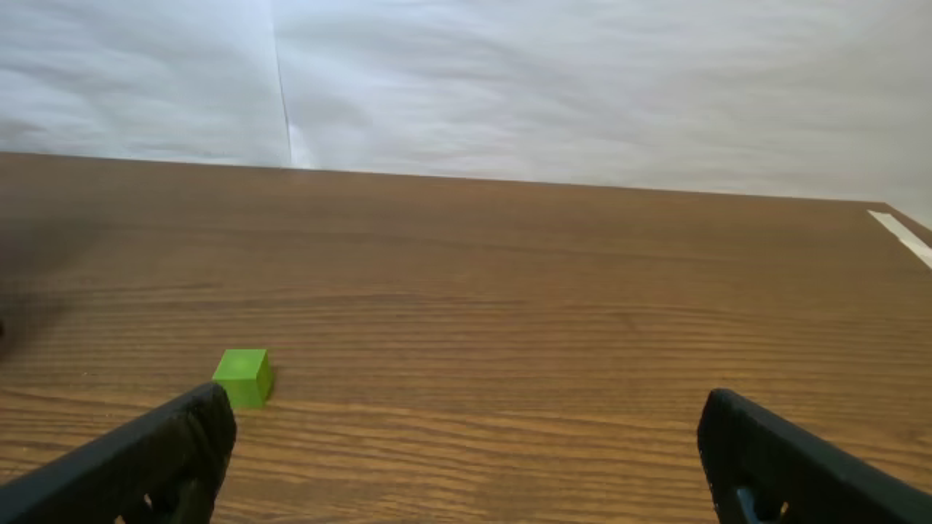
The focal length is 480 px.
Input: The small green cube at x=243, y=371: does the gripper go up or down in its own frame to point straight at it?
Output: down
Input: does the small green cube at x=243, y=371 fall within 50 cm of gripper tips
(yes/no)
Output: yes
